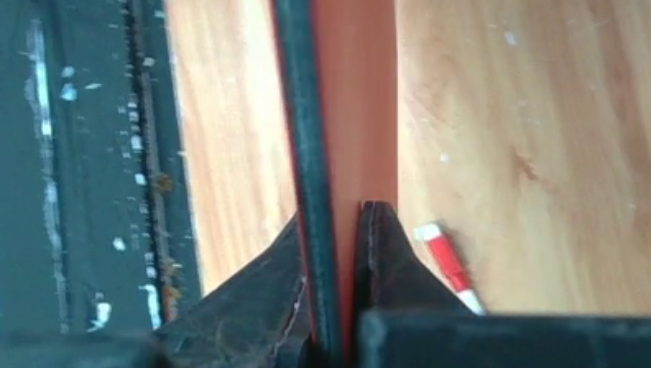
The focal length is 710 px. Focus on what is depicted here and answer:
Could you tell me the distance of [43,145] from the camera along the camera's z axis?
1.572ft

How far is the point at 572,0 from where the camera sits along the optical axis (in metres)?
0.39

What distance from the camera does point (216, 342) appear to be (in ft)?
0.25

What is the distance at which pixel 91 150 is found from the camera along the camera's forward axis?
47.2 cm

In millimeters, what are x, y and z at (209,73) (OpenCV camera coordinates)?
(-73, -71, 451)

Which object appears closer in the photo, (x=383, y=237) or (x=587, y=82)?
(x=383, y=237)

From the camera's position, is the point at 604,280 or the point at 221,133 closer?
the point at 604,280

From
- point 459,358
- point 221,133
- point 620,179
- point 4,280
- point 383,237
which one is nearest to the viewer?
point 459,358

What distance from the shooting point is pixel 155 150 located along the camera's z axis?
466 millimetres

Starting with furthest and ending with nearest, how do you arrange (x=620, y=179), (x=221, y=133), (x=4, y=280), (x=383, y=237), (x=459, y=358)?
(x=4, y=280)
(x=221, y=133)
(x=620, y=179)
(x=383, y=237)
(x=459, y=358)

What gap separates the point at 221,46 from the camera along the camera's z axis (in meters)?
0.45

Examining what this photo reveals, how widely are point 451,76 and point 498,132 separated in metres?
0.04

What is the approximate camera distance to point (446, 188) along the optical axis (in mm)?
407

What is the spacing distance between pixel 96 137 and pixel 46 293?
0.10 metres

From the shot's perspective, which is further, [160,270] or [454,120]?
[160,270]

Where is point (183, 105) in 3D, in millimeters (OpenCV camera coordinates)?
(-90, -50, 456)

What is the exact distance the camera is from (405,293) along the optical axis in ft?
0.30

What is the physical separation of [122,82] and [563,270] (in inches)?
11.79

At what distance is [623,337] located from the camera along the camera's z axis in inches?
1.34

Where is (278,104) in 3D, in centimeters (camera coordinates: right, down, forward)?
(-2.8, -5.0, 43.8)

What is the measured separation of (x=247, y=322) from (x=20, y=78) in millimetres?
456

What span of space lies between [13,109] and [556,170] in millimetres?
354

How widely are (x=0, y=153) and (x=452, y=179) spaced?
0.991 ft
